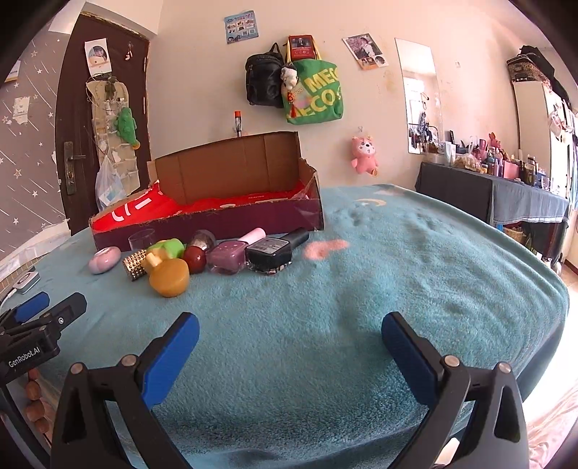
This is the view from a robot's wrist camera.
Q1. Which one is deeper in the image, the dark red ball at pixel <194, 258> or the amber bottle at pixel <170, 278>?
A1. the dark red ball

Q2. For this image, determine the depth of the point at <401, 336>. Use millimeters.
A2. 84 mm

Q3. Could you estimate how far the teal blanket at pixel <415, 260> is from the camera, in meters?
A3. 0.178 m

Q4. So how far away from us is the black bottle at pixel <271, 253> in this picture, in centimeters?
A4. 18.0 cm

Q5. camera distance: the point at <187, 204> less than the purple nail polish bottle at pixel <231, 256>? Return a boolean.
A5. false

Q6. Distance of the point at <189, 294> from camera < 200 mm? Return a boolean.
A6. true

